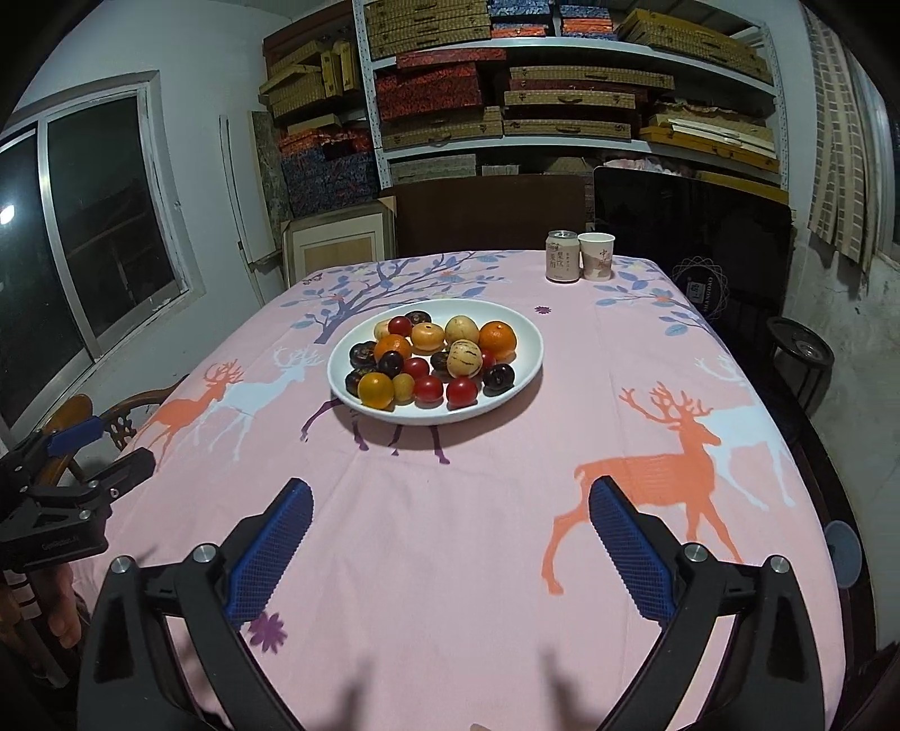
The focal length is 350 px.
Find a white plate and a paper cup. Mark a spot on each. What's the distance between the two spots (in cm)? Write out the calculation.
White plate: at (529, 351), depth ~ 39.5 cm
Paper cup: at (595, 244), depth ~ 54.9 cm
Gap in the image plane ~ 26.9 cm
Depth gap = 54.9 - 39.5 = 15.4 cm
Distance = sqrt(gap in the image plane**2 + depth gap**2) = sqrt(26.9**2 + 15.4**2) = 31.0 cm
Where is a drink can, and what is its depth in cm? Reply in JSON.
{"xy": [563, 265], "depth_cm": 58.1}
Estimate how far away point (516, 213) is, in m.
1.299
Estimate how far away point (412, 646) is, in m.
0.177
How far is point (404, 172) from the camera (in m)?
1.348
